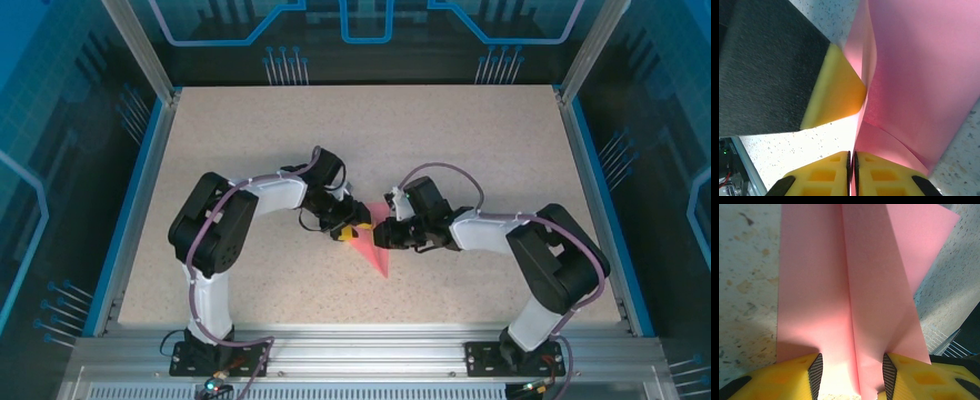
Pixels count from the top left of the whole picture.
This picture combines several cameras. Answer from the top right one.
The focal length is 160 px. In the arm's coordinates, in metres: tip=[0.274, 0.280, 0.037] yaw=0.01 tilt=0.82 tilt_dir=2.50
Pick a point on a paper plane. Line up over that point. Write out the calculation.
Paper plane: pixel (915, 81)
Where the gripper would land: (878, 147)
Offset right in the image: about 0.027 m
Offset up in the image: about 0.046 m
Image right, in the arm's axes = (cos(yaw), sin(yaw)) = (cos(0.01), sin(0.01)) = (1.000, 0.010)
Image up, in the arm's axes = (-sin(yaw), cos(yaw)) = (-0.010, 1.000)
Move = offset right * image right + offset up * image up = 0.027 * (1.000, 0.010) + 0.046 * (-0.010, 1.000) = (0.027, 0.046) m
Goal = tip + move = (0.274, 0.280) + (0.027, 0.046) = (0.301, 0.326) m
Distance to move = sqrt(0.027^2 + 0.046^2) = 0.053 m
Lined up before the move (within 0.02 m)? 0.053 >= 0.02, so no
